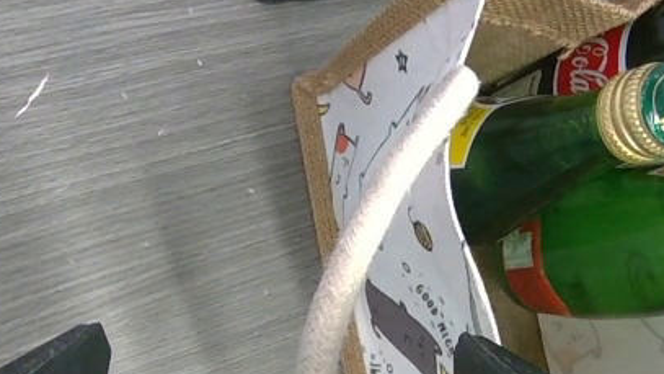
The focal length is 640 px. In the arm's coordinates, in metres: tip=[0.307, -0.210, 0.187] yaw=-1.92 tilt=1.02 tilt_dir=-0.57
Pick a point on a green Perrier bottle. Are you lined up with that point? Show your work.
Green Perrier bottle: at (519, 152)
Spot straight below the gripper: (279, 342)
Offset right in the image ≈ 0.099 m
Offset up in the image ≈ 0.066 m
Image right, in the arm's axes = (cos(yaw), sin(yaw)) = (cos(-1.92), sin(-1.92)) = (-0.342, -0.940)
Image up, in the arm's axes = (-sin(yaw), cos(yaw)) = (0.940, -0.342)
Move = offset right × image right + offset up × image up = 0.099 × (-0.342, -0.940) + 0.066 × (0.940, -0.342) = (0.028, -0.116) m
Goal = tip + move = (0.307, -0.210) + (0.028, -0.116) = (0.335, -0.326) m
Length of the move = √(0.028² + (-0.116)²) = 0.119 m
Lined up (within 0.02 m)? 0.119 ≥ 0.02, so no
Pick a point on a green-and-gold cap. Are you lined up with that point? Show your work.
Green-and-gold cap: at (653, 103)
Spot straight below the gripper: (279, 342)
Offset right in the image ≈ 0.104 m
Offset up in the image ≈ 0.067 m
Image right, in the arm's axes = (cos(yaw), sin(yaw)) = (cos(-1.92), sin(-1.92)) = (-0.342, -0.940)
Image up, in the arm's axes = (-sin(yaw), cos(yaw)) = (0.940, -0.342)
Move = offset right × image right + offset up × image up = 0.104 × (-0.342, -0.940) + 0.067 × (0.940, -0.342) = (0.027, -0.121) m
Goal = tip + move = (0.307, -0.210) + (0.027, -0.121) = (0.334, -0.331) m
Length of the move = √(0.027² + (-0.121)²) = 0.124 m
Lined up (within 0.02 m)? 0.124 ≥ 0.02, so no
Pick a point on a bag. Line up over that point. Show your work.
Bag: at (407, 281)
Spot straight below the gripper: (279, 342)
Offset right in the image ≈ 0.082 m
Offset up in the image ≈ 0.024 m
Image right, in the arm's axes = (cos(yaw), sin(yaw)) = (cos(-1.92), sin(-1.92)) = (-0.342, -0.940)
Image up, in the arm's axes = (-sin(yaw), cos(yaw)) = (0.940, -0.342)
Move = offset right × image right + offset up × image up = 0.082 × (-0.342, -0.940) + 0.024 × (0.940, -0.342) = (-0.005, -0.085) m
Goal = tip + move = (0.307, -0.210) + (-0.005, -0.085) = (0.302, -0.295) m
Length of the move = √((-0.005)² + (-0.085)²) = 0.085 m
Lined up before the move (within 0.02 m)? 0.085 ≥ 0.02, so no
